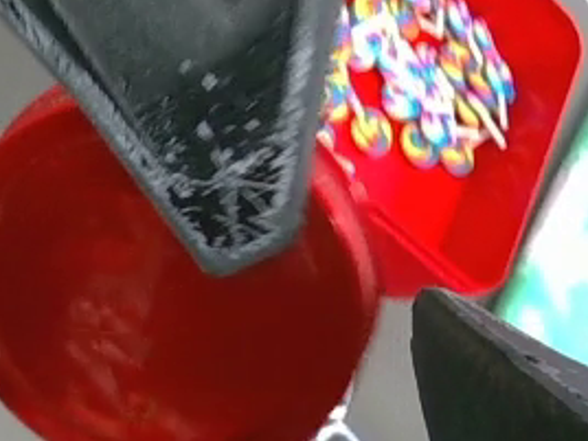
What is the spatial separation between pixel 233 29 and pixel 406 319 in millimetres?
392

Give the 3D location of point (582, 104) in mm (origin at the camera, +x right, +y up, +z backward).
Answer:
(185, 76, -584)

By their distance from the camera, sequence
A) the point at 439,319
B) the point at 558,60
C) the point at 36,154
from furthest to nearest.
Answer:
the point at 558,60, the point at 439,319, the point at 36,154

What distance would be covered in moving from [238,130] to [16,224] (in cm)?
4.2

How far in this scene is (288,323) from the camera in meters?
0.12

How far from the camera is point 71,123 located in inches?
4.48

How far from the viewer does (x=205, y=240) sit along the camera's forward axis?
4.07 inches

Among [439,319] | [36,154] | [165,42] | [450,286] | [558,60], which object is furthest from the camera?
[558,60]

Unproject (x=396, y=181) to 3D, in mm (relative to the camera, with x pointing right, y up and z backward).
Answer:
(53, 21, -475)

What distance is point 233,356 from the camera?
0.395 feet

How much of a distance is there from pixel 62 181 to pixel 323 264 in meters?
0.04

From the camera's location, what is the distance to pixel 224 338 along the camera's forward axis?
120 mm

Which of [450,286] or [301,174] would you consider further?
[450,286]

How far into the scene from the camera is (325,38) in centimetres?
9.5

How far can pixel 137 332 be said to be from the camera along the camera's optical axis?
0.400ft

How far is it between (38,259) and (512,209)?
0.37 metres

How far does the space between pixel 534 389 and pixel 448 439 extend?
0.03 meters

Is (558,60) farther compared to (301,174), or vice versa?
(558,60)

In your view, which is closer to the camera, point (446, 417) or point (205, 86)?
point (205, 86)

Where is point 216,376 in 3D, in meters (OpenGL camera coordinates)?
(-0.011, -0.022, -0.121)

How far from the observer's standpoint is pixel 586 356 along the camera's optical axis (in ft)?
1.66

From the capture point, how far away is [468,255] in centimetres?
45.6

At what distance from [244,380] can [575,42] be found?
427 mm
